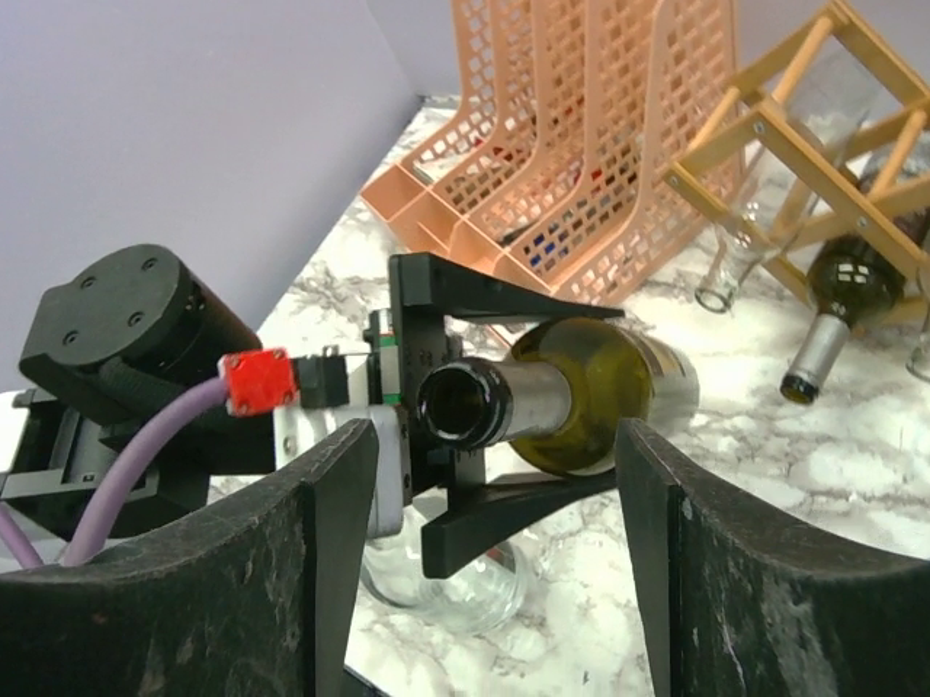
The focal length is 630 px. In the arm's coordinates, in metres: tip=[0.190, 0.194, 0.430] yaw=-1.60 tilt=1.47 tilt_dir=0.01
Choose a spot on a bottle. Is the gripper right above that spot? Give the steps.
Bottle: pixel (587, 373)
Where the gripper would land: (699, 666)
Error right in the picture ≈ 0.001 m
Error up in the picture ≈ 0.073 m
Picture right, in the arm's axes = (cos(yaw), sin(yaw)) = (cos(-1.60), sin(-1.60)) = (-0.029, -1.000)
Picture up, in the arm's axes = (-sin(yaw), cos(yaw)) = (1.000, -0.029)
Move = error right × picture right + error up × picture up = 0.001 × (-0.029, -1.000) + 0.073 × (1.000, -0.029) = (0.073, -0.003) m
Target = tip + move = (0.190, 0.194) + (0.073, -0.003) = (0.263, 0.191) m
Length of the move = √(0.073² + (-0.003)²) = 0.073 m
Lined up (within 0.02 m)? 0.073 ≥ 0.02, so no
